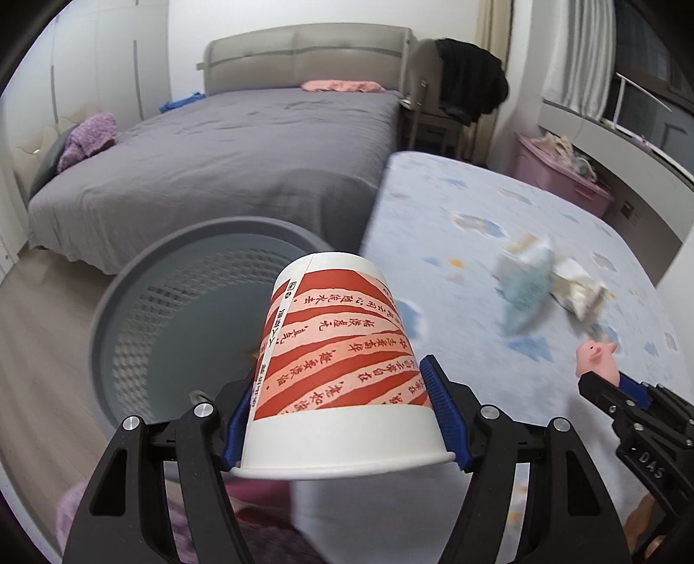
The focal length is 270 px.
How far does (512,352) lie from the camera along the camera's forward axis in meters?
0.201

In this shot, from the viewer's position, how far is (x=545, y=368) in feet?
0.618

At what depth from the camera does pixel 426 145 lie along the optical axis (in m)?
1.771

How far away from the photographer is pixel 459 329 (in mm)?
216

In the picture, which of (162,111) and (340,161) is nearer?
(340,161)

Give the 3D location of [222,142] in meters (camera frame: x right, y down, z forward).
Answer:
(-0.271, -0.322, 0.465)

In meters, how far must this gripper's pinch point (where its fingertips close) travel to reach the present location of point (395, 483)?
0.090

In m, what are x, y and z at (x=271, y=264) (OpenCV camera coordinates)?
(-0.090, -0.030, 0.305)

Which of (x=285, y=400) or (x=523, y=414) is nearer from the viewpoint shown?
(x=285, y=400)

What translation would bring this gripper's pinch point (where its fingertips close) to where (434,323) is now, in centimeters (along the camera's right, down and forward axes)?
(7.6, -0.6, 9.0)

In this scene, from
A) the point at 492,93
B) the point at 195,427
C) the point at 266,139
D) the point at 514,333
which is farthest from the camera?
the point at 492,93

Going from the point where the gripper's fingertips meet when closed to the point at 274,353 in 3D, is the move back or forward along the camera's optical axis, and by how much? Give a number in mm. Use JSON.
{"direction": "back", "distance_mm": 50}

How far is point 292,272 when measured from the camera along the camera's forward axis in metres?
0.108

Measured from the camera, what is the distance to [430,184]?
1.378ft

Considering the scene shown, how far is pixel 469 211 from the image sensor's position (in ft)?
1.196

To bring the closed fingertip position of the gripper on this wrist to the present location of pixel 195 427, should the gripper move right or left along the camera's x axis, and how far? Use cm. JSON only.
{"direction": "left", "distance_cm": 4.5}

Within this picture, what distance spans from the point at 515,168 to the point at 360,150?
4.669 ft

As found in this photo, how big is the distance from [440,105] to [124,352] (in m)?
1.532

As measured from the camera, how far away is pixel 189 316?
309 millimetres

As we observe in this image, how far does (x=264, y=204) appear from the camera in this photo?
353 millimetres

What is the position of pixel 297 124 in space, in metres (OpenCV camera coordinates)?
(-0.122, -0.404, 0.548)

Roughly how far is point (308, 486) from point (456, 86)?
4.933ft

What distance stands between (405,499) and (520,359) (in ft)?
0.504

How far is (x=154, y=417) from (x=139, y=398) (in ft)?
0.084

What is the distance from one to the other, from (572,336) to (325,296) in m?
0.287

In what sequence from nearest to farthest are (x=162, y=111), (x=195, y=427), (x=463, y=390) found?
(x=195, y=427), (x=463, y=390), (x=162, y=111)

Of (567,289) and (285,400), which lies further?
(567,289)
